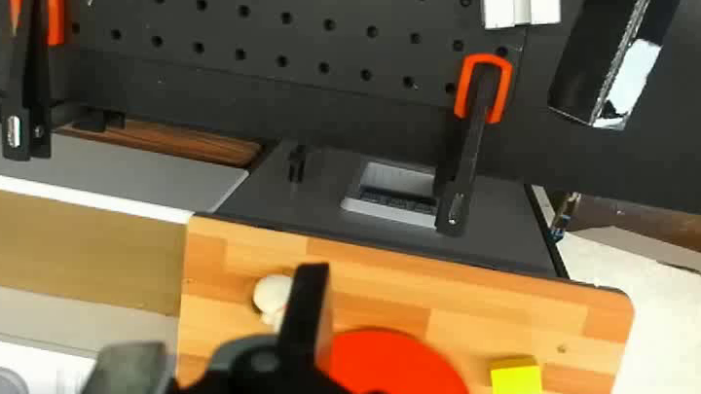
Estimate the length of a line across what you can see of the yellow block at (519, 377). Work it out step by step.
Real span ≈ 4.4 cm
Opposite edges: (490, 380), (541, 375)
Apparent span = √((541 − 490)² + (380 − 375)²) = 51 px
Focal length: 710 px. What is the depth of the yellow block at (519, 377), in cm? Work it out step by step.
Depth = focal length × real span ÷ apparent span = 710 × 4.4 ÷ 51 = 61.3 cm
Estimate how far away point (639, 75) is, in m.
0.406
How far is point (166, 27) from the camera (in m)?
0.422
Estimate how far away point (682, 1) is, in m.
0.406
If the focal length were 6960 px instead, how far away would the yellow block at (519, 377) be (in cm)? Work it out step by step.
Depth = focal length × real span ÷ apparent span = 6960 × 4.4 ÷ 51 = 600.5 cm
